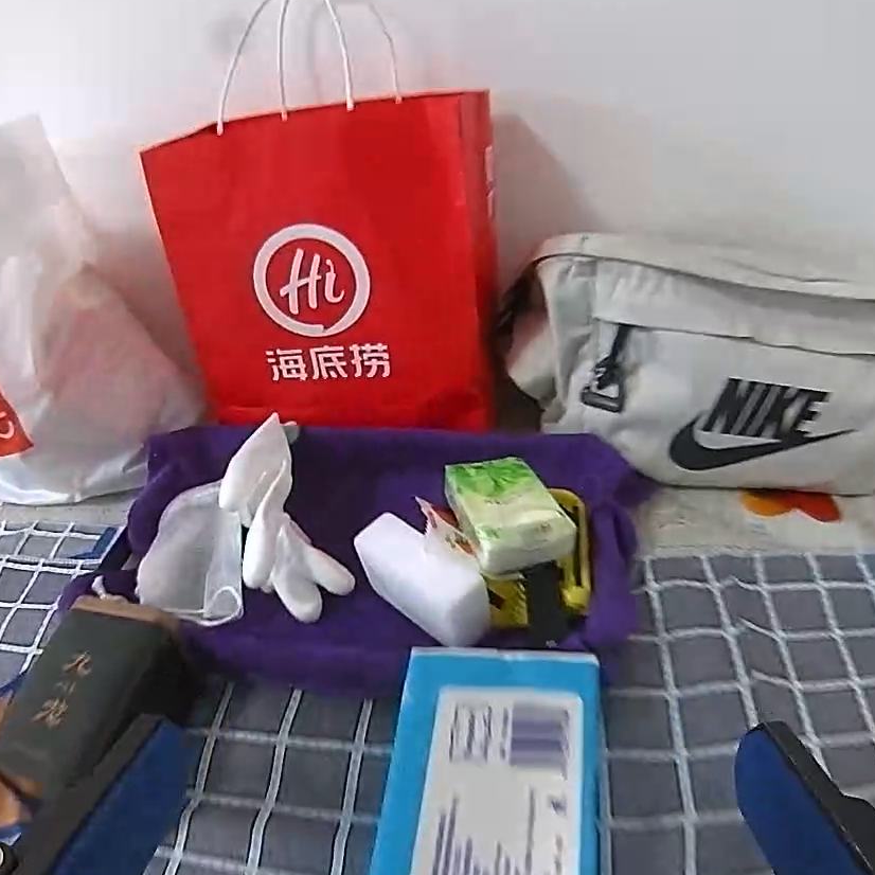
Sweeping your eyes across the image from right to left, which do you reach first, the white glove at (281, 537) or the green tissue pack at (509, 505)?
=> the green tissue pack
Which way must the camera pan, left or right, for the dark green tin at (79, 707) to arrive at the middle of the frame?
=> left
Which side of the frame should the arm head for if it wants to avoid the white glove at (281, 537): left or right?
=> right
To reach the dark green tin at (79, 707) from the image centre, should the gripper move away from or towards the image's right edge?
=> away from
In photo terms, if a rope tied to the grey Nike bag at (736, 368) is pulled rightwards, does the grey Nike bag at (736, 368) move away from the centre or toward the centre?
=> away from the centre
